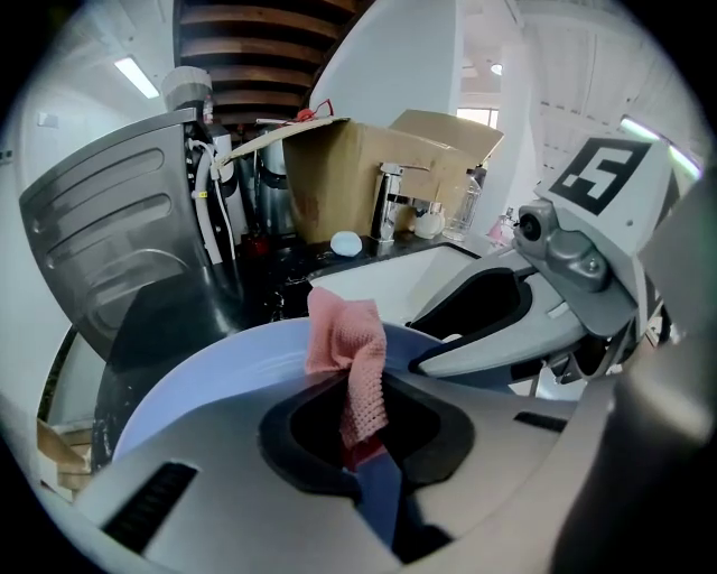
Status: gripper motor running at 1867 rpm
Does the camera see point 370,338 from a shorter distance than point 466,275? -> yes
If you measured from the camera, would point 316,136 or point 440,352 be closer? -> Point 440,352 is closest.
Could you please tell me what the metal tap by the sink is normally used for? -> Dispensing water
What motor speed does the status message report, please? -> 1867 rpm
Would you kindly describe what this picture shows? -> A fisheye view from a gripper shows a pink textured cloth held over a light blue basin, with a white sink, a metal tap, an open cardboard box and another gripper bearing a black-and-white marker nearby.
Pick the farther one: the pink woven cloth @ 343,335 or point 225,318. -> I'd go with point 225,318.
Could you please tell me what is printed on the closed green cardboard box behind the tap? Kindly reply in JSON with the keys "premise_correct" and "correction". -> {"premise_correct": false, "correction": "The cardboard box behind the tap is brown and open, not green and closed, and no print can be clearly read on it."}
